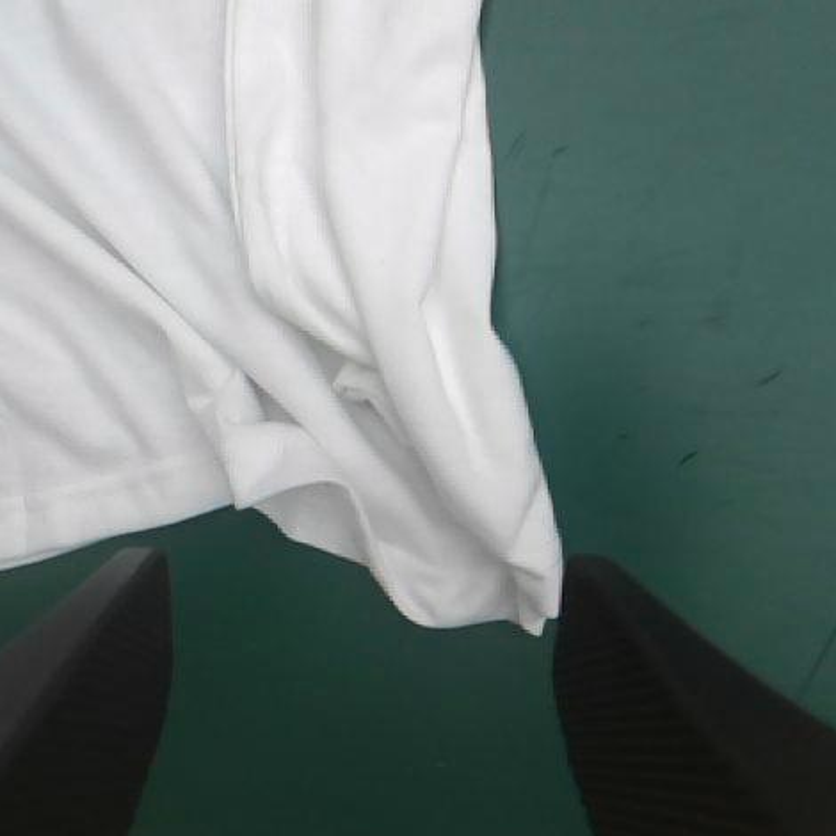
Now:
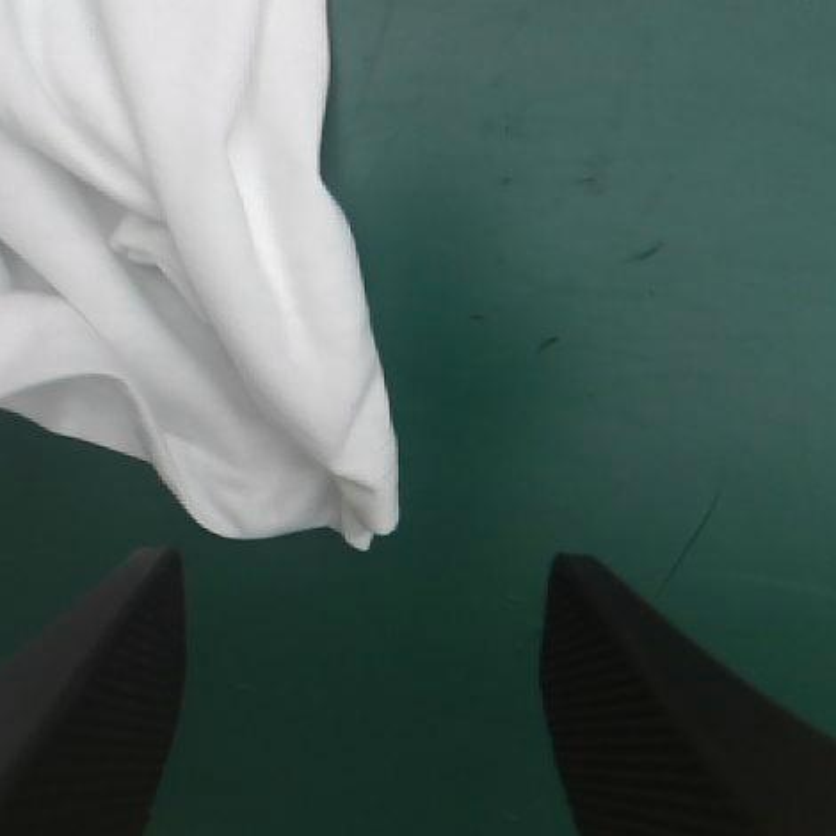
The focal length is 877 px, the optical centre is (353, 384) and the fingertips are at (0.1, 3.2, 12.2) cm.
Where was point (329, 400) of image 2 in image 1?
[503, 502]
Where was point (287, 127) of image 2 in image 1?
[465, 290]
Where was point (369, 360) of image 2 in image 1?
[534, 469]
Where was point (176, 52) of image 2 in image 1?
[384, 242]
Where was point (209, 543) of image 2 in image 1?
[409, 631]
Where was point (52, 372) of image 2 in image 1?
[297, 480]
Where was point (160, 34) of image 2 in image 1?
[372, 230]
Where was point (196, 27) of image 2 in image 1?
[398, 224]
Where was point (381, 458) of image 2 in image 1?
[548, 550]
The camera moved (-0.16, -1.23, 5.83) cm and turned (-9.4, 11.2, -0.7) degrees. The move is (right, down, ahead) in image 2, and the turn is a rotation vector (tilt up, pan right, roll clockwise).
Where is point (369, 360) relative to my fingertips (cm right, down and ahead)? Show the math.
In image 1: (534, 469)
Lens distortion: small
Corrected for the turn = (534, 469) rotated by (9.4, -11.2, 0.7) degrees = (359, 325)
Disparity in y = 325 − 360 = -35 px
Pixels from centre = 325 − 384 = -59 px
Depth = (focal length × move down − pixels from centre × move ahead) ÷ disparity = (877 × (-1.23) − (-59) × 5.83) ÷ (-35) = (-1078.71 − (-343.97)) ÷ (-35) = -734.74 ÷ (-35) = 21.0 cm
Right of the camera = (x − centre x) × depth ÷ focal length = (369 − 353) × 21.0 ÷ 877 = 0.4 cm
Down from the camera = (y − centre y) × depth ÷ focal length = (360 − 384) × 21.0 ÷ 877 = -0.6 cm
Offset = (right, down, depth) − fingertips = (0.4, -0.6, 21.0) − (0.1, 3.2, 12.2) = (0.3, -3.8, 8.8) cm
Is that point where the fingertips would close? no
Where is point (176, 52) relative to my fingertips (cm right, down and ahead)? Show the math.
In image 1: (384, 242)
Lens distortion: small
Corrected for the turn = (384, 242) rotated by (9.4, -11.2, 0.7) degrees = (211, 85)
Disparity in x = 211 − 176 = 35 px
Pixels from centre = 211 − 353 = -142 px
Depth = (focal length × move right − pixels from centre × move ahead) ÷ disparity = (877 × (-0.16) − (-142) × 5.83) ÷ 35 = (-140.32 − (-827.86)) ÷ 35 = 687.54 ÷ 35 = 19.6 cm
Right of the camera = (x − centre x) × depth ÷ focal length = (176 − 353) × 19.6 ÷ 877 = -4.0 cm
Down from the camera = (y − centre y) × depth ÷ focal length = (52 − 384) × 19.6 ÷ 877 = -7.4 cm
Offset = (right, down, depth) − fingertips = (-4.0, -7.4, 19.6) − (0.1, 3.2, 12.2) = (-4.1, -10.6, 7.4) cm
Is that point where the fingertips would close? no
